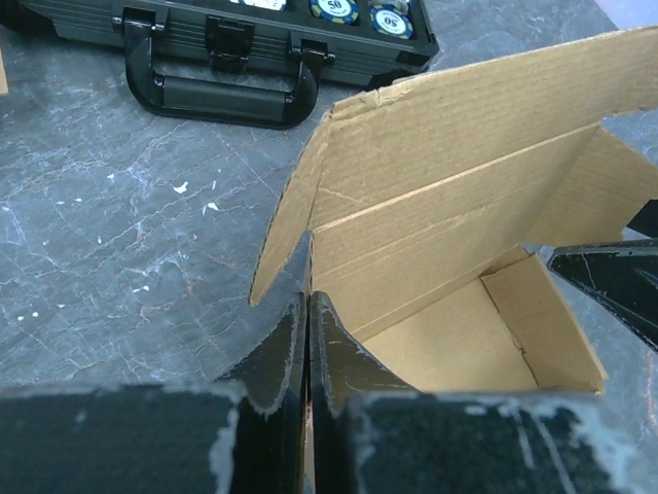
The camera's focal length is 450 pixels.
How far sideways must you move the gripper to be aligned with the box located at <461, 164>, in centimeters? Roughly is fine. -> right by 6 cm
Need depth of the box located at <461, 164> from the camera. Report lengths in centimeters. Roughly is fine. -> 17 cm
